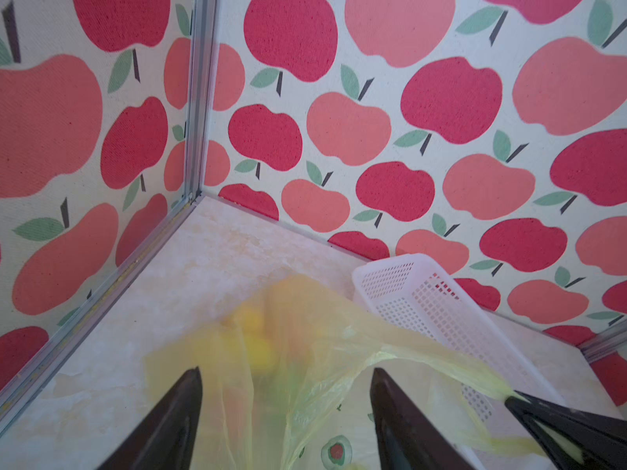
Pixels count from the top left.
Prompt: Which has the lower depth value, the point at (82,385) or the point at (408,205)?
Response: the point at (82,385)

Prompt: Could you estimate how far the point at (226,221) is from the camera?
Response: about 648 mm

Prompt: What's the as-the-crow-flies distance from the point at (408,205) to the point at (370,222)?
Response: about 100 mm

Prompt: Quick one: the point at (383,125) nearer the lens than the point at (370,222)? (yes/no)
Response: yes

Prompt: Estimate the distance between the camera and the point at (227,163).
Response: about 672 mm

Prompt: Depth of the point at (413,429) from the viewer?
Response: about 68 mm

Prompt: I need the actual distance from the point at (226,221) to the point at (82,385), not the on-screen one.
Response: about 400 mm

